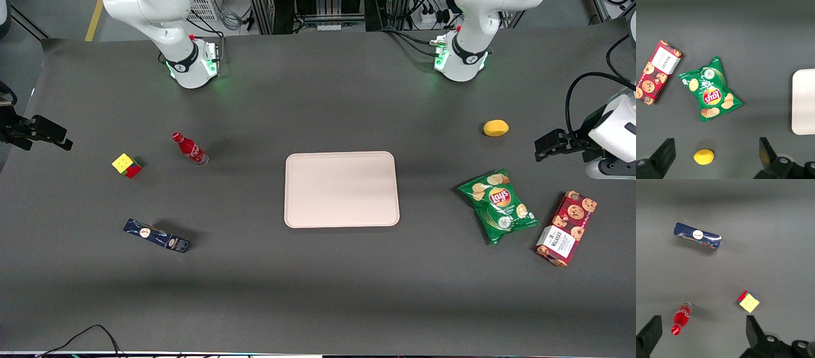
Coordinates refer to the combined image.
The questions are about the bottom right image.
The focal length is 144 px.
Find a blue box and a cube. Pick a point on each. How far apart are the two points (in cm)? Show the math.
Blue box: at (697, 235), depth ~ 45.9 cm
Cube: at (748, 301), depth ~ 55.5 cm
Difference in the image plane ~ 29.9 cm
Depth difference = 55.5 - 45.9 = 9.6 cm
Straight-line distance = sqrt(difference in the image plane**2 + depth difference**2) = sqrt(29.9**2 + 9.6**2) = 31.4 cm
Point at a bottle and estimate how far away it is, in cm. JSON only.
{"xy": [680, 318], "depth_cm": 48.7}
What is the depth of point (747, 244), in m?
0.583
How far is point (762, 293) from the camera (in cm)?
60.6
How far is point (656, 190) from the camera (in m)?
0.561
